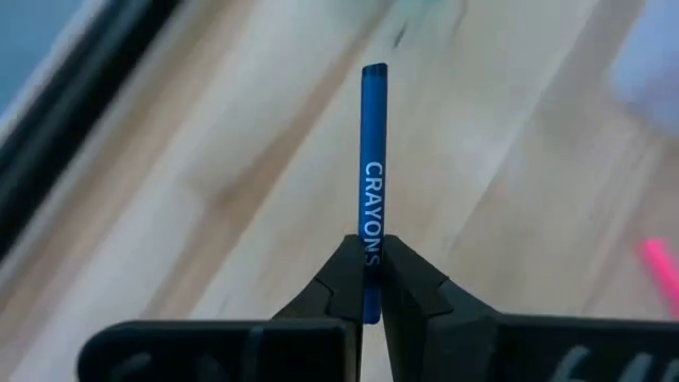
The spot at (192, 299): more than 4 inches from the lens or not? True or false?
True.
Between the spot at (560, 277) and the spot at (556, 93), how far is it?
Roughly 3.6 inches.
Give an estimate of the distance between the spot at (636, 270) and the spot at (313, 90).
Roughly 7.0 inches.
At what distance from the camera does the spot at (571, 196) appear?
Roughly 6.5 inches.
